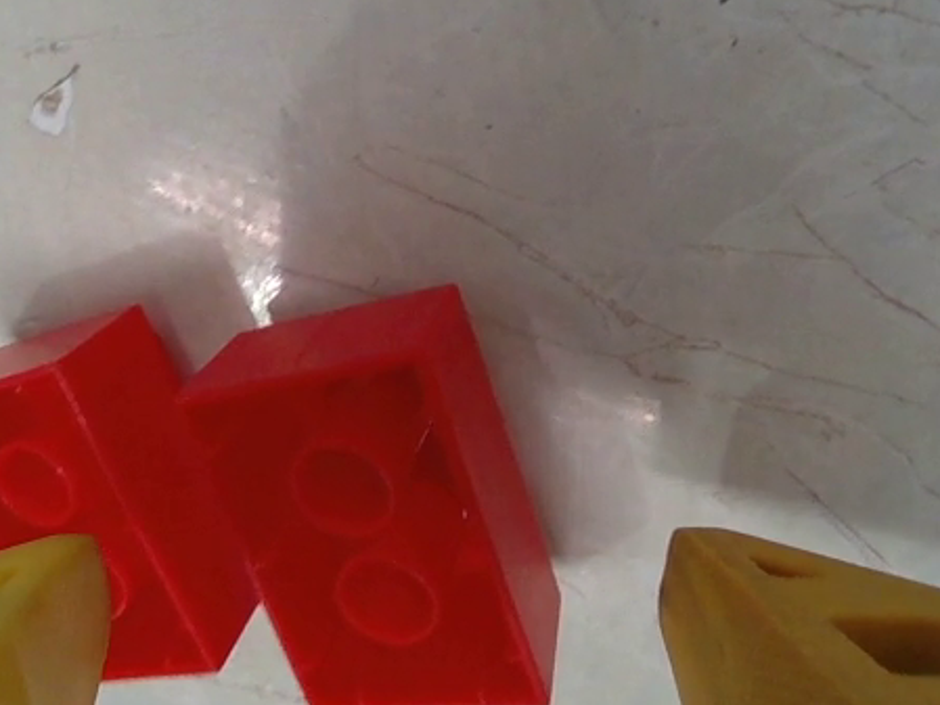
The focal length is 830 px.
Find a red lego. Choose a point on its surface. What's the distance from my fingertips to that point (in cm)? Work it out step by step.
Where the fingertips would meet: pixel (382, 578), depth ≈ 9.3 cm
Red lego: pixel (348, 427), depth ≈ 9.1 cm
Forward = object depth - fingertip depth = 9.1 - 9.3 = -0.2 cm
Right of the fingertips ≈ -0.4 cm
Down from the fingertips ≈ -1.7 cm
Straight-line distance = √(forward² + right² + down²) = √((-0.2)² + (-0.4)² + (-1.7)²) = 1.8 cm
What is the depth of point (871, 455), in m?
0.097
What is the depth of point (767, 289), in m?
0.094
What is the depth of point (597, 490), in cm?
11.0
